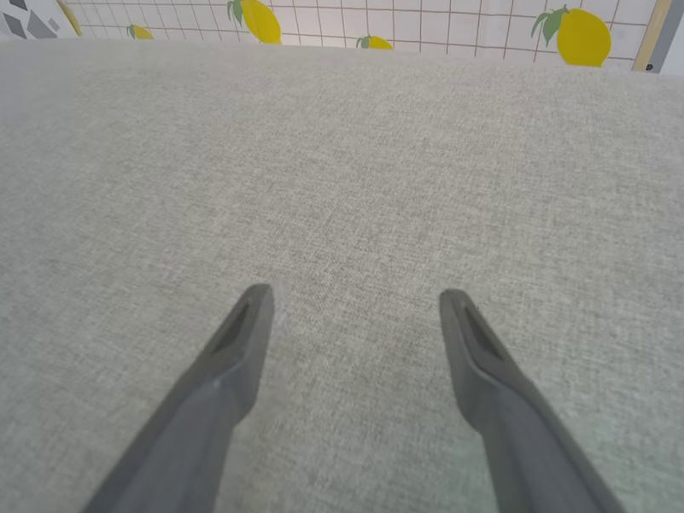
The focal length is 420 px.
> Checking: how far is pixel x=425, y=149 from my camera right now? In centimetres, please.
Roughly 18 cm.
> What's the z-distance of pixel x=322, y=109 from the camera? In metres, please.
That's 0.22 m.
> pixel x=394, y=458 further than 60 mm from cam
yes
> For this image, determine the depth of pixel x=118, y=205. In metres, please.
About 0.17 m.
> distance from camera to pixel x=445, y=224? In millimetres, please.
Roughly 149 mm.
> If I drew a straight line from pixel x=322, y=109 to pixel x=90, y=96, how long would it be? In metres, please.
0.16 m
